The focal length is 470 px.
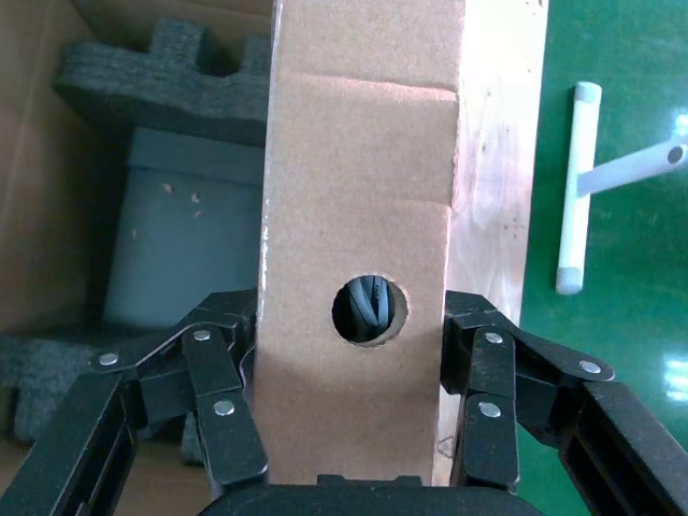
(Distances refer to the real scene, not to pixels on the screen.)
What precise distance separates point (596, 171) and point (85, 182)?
1.08 meters

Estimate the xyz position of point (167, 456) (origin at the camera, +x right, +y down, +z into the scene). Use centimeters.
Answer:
(-16.7, 18.7, 43.0)

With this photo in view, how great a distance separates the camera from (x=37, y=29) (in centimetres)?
36.7

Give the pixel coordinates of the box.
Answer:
[360,192]

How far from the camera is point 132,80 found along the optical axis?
39.7 centimetres

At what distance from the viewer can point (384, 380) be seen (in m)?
0.13

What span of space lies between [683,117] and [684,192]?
0.643 ft

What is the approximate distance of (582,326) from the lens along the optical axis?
1232mm

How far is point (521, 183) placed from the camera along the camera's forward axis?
1115 millimetres

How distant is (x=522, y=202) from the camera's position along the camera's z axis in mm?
1114

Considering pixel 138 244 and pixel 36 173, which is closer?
pixel 36 173

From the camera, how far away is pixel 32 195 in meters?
0.40

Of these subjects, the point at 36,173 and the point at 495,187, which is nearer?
the point at 36,173

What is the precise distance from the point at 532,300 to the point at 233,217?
0.94m

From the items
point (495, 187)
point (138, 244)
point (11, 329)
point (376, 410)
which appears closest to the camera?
point (376, 410)

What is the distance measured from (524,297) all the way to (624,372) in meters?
0.35

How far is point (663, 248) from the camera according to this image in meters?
1.27

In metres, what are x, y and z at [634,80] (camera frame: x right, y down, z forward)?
(0.746, -0.458, 1.242)
